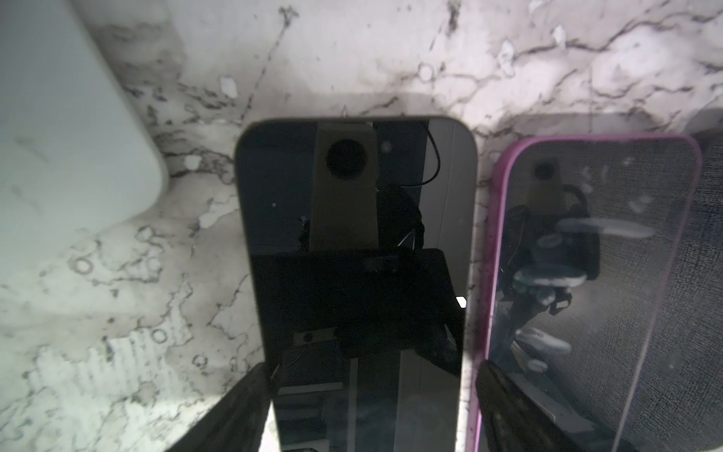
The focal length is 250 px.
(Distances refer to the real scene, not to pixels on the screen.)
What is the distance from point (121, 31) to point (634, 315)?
0.192 meters

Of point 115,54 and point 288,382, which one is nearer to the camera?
point 115,54

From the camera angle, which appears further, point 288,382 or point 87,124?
point 288,382

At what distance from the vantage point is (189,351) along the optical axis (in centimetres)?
9.1

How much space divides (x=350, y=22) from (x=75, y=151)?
8.1 centimetres

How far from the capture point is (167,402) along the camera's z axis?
0.311 feet

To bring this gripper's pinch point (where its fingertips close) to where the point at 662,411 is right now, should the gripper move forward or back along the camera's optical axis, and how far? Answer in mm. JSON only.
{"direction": "forward", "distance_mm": 23}

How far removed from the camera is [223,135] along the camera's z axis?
0.076 meters

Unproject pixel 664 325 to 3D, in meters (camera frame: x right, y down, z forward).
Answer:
(0.120, 0.036, 0.103)

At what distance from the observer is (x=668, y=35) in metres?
0.085

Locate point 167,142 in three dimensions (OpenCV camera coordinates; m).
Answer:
(-0.061, -0.025, 0.075)

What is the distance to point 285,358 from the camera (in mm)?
89

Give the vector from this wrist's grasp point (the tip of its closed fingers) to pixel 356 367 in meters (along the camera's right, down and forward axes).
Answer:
(-0.005, -0.005, -0.003)

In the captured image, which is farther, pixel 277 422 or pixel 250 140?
pixel 277 422

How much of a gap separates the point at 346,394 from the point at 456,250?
0.063m

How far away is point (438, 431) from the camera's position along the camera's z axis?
4.05 inches

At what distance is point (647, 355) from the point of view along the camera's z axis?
0.106m

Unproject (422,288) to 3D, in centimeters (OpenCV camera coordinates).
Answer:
(1.8, 1.8, 8.8)

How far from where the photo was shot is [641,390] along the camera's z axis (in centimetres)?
11.2

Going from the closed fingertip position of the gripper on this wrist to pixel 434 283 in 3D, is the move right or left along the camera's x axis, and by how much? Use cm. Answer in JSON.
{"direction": "right", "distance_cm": 2.2}

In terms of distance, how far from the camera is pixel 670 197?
88mm

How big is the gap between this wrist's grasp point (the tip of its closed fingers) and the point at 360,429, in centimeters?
2.2

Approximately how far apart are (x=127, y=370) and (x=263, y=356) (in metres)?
0.047

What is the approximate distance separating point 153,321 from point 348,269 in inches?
2.77

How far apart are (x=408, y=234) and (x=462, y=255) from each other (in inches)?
0.84
